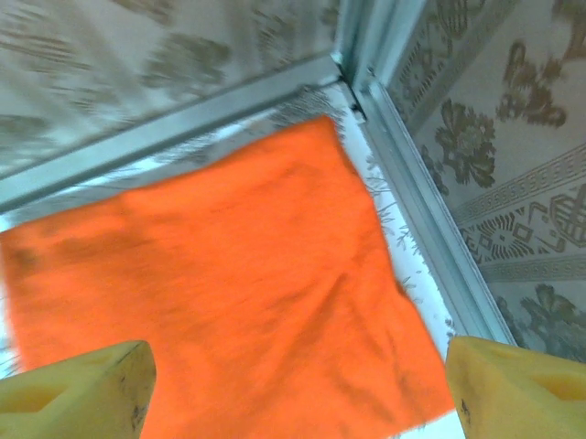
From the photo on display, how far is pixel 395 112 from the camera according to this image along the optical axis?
0.32 meters

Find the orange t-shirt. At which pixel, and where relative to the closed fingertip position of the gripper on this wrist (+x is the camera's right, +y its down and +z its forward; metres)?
[229, 283], offset (-0.045, 0.008, 0.145)

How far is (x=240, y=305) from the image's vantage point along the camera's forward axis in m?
0.23

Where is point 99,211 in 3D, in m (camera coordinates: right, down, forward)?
(-0.136, -0.005, 0.246)

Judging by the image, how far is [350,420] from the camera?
0.22m

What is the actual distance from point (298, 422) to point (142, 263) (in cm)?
14.3

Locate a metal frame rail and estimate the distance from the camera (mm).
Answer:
[412, 174], 313 mm

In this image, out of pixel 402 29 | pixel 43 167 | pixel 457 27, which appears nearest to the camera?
pixel 457 27

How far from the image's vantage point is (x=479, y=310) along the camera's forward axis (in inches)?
11.56

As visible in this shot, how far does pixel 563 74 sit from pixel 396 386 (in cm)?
19.0

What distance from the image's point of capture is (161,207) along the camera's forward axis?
0.25 meters

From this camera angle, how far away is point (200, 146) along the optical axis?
276mm

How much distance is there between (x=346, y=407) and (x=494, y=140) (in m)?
0.19

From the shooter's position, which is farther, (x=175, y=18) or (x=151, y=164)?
(x=151, y=164)

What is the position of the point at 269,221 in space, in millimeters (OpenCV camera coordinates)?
(-18, 2, 243)

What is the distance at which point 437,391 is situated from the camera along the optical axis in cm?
22.5

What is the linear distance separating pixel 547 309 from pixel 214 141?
0.847ft

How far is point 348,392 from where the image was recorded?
0.720ft

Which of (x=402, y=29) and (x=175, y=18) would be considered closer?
(x=175, y=18)
